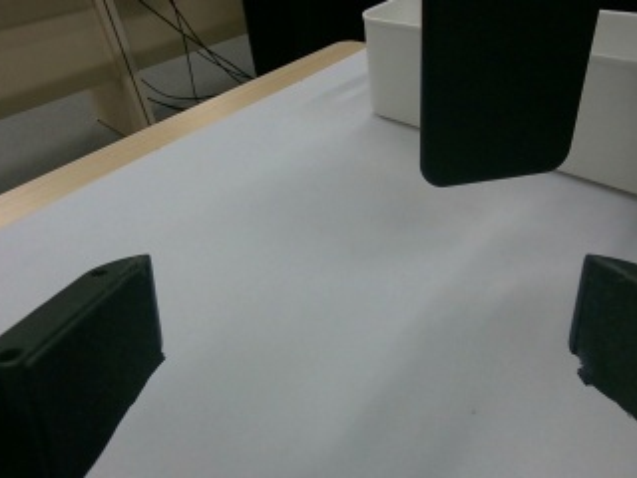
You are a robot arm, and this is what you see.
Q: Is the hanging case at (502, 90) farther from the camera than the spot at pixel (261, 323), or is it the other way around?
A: I think the spot at pixel (261, 323).
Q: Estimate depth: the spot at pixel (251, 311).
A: Close to 10.2 inches.
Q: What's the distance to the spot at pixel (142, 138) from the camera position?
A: Maybe 19.1 inches.
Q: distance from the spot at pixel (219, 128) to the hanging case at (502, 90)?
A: I'd say 12.4 inches.
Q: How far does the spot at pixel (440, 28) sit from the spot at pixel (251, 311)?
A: 7.1 inches or so.
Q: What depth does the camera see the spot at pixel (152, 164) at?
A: It's 15.8 inches away.
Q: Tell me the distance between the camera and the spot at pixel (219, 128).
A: Depth: 17.7 inches.
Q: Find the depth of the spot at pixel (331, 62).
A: Maybe 23.7 inches.
